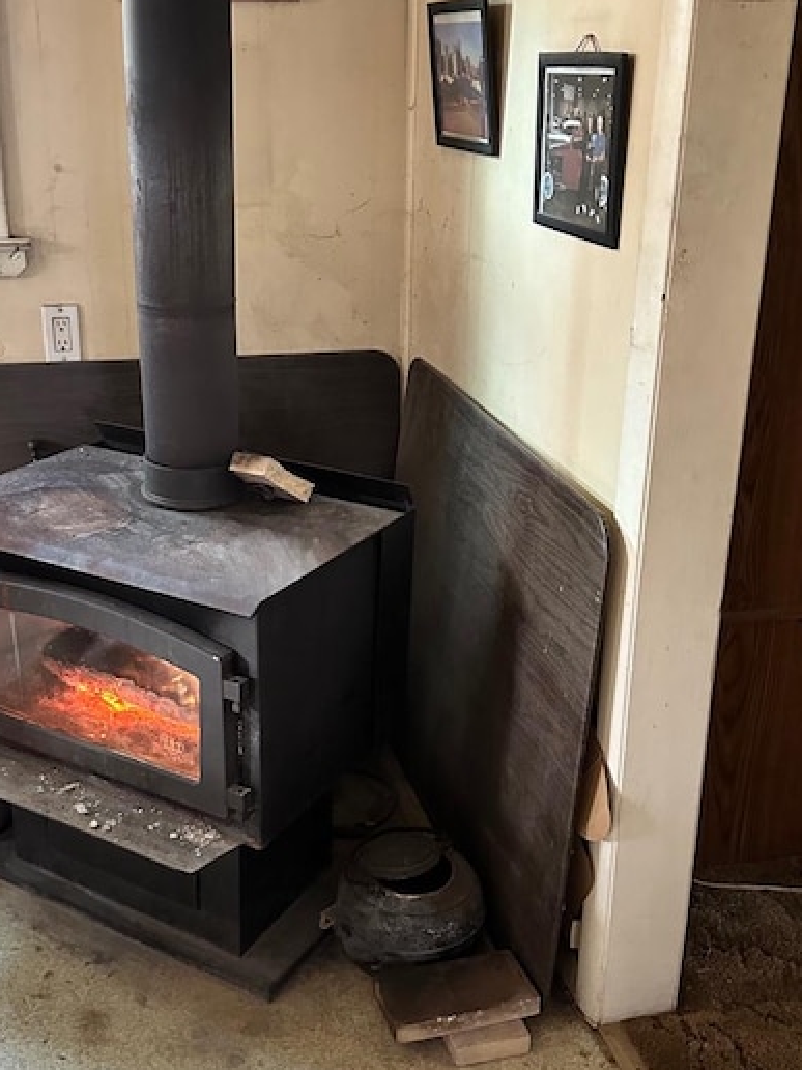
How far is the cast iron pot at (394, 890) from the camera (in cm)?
186.2
